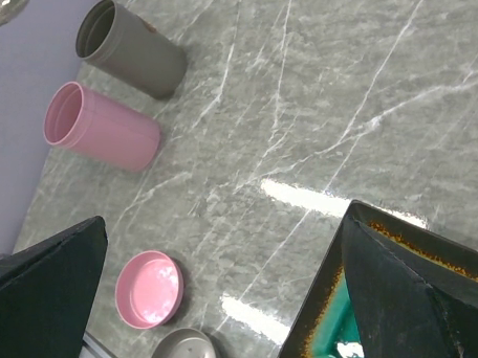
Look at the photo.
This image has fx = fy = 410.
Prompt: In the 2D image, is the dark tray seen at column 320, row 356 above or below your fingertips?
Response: Below

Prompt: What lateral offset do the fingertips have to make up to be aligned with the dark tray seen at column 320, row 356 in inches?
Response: Right by 3.8 inches

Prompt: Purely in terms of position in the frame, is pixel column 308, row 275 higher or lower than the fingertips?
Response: Lower

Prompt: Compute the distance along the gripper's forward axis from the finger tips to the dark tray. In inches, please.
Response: 2.1 inches

